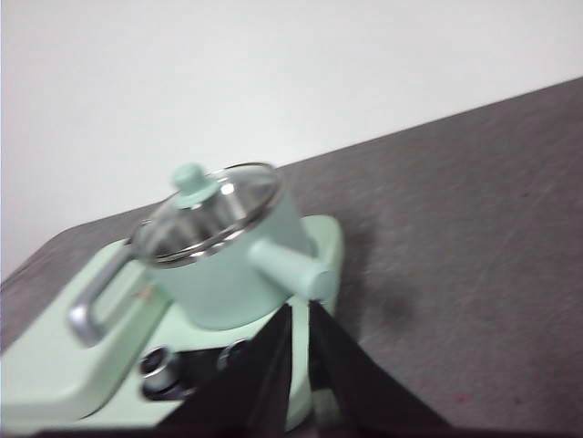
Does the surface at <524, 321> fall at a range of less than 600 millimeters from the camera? Yes
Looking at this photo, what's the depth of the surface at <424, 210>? The distance from the camera to the surface at <424, 210> is 506 millimeters.
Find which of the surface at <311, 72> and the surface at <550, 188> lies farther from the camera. Comparing the surface at <550, 188> and the surface at <311, 72>, the more distant object is the surface at <311, 72>.
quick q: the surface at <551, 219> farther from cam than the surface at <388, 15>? No
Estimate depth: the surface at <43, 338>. Judging by eye, the surface at <43, 338> is 425 millimeters from the camera.
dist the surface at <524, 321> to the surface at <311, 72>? Straight-line distance, the surface at <524, 321> to the surface at <311, 72>: 529 millimeters.
